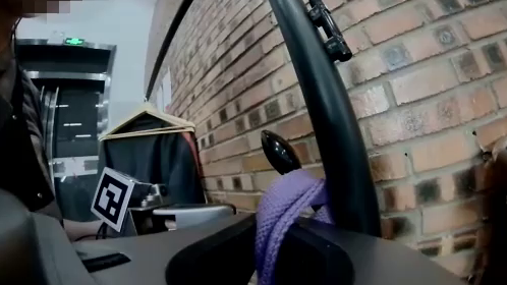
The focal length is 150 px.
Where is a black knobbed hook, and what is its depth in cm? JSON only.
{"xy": [280, 153], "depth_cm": 12.1}
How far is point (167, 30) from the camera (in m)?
1.18
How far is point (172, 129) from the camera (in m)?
0.66
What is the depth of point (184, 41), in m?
0.82
